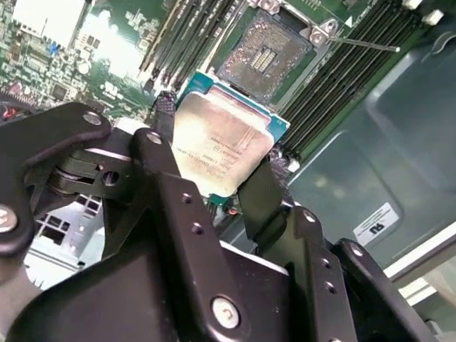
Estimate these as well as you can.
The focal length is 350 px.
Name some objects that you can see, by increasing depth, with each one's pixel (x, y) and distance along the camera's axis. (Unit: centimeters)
- metal CPU socket: [268, 51], 26.7 cm
- red wire: [10, 112], 30.4 cm

